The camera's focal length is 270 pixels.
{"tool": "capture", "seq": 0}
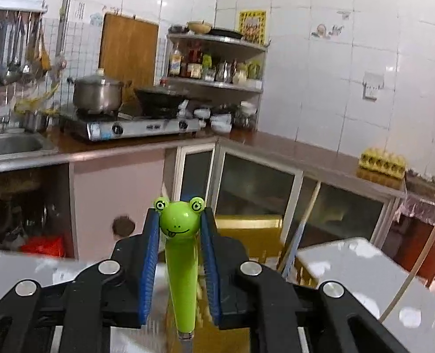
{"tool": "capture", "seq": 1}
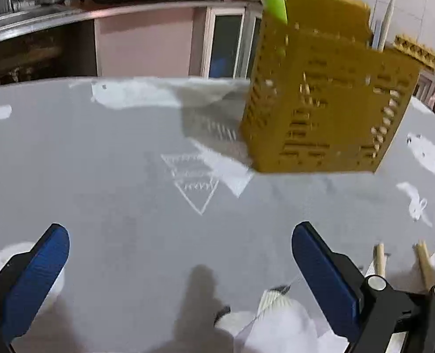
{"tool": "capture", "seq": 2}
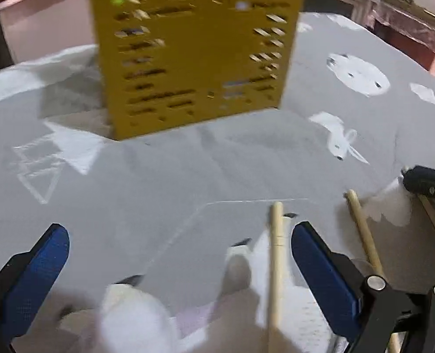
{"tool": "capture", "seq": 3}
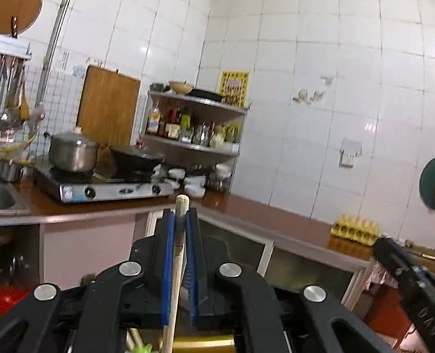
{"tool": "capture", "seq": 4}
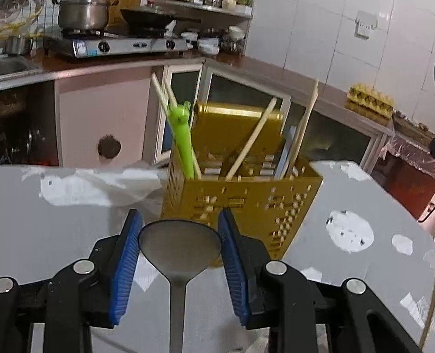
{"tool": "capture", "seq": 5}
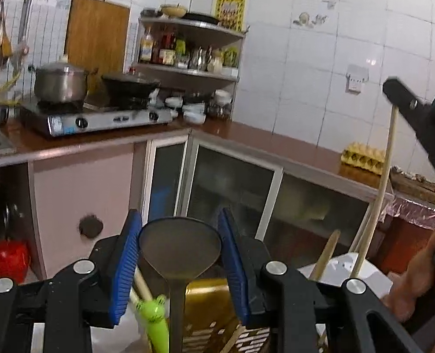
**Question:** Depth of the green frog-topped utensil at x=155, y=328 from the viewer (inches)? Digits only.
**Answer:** 6.9

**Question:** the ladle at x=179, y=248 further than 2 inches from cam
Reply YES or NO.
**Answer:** YES

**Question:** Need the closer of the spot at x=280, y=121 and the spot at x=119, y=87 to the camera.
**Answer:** spot at x=119, y=87

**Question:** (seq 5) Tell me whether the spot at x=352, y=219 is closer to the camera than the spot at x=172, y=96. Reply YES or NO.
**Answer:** YES

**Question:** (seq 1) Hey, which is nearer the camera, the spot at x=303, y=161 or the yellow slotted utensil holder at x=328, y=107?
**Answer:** yellow slotted utensil holder at x=328, y=107

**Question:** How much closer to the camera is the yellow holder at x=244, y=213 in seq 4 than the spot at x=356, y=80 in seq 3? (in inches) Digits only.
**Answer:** 52.9

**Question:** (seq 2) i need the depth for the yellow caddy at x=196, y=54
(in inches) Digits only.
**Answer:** 6.7

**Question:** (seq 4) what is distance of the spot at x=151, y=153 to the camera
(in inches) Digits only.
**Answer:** 60.5

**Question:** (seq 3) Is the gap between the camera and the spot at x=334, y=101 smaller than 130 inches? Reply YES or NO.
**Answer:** YES

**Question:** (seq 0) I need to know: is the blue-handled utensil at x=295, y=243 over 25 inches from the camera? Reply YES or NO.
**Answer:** NO

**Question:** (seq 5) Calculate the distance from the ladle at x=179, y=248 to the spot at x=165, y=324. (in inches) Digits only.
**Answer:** 4.1

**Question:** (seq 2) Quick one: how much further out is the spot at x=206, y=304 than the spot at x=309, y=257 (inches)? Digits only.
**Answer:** 1.3

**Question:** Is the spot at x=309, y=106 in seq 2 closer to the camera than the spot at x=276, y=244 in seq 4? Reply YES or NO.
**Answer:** YES

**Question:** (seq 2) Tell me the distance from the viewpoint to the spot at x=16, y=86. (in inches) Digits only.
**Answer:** 8.6

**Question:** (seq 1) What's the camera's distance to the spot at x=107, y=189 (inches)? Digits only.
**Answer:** 7.6

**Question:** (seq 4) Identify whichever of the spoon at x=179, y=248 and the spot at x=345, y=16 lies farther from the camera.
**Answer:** spot at x=345, y=16

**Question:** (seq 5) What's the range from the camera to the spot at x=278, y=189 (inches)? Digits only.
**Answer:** 51.7

